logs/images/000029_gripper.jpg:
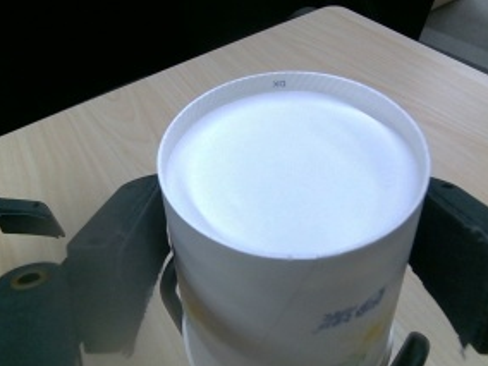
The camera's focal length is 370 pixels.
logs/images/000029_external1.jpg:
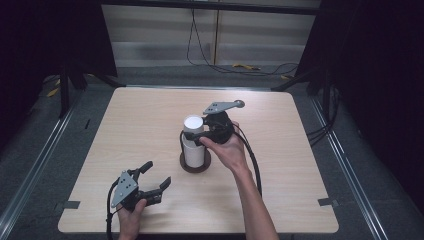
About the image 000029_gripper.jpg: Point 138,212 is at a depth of 3.2 inches.
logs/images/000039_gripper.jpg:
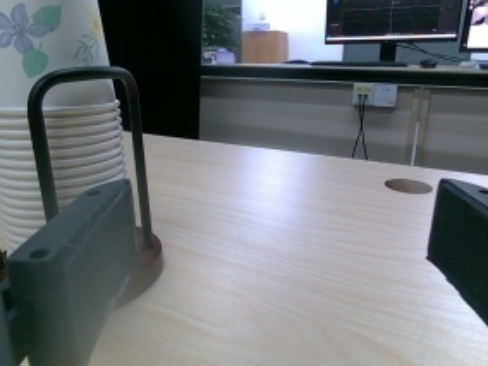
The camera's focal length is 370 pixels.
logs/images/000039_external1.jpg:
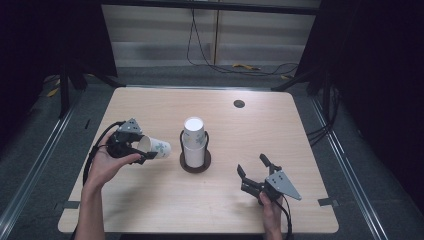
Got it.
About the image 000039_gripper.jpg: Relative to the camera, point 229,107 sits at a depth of 69.1 inches.
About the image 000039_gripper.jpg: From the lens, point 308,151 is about 64.8 inches away.
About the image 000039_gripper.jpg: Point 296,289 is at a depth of 9.0 inches.
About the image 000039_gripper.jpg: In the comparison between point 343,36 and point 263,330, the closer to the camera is point 263,330.
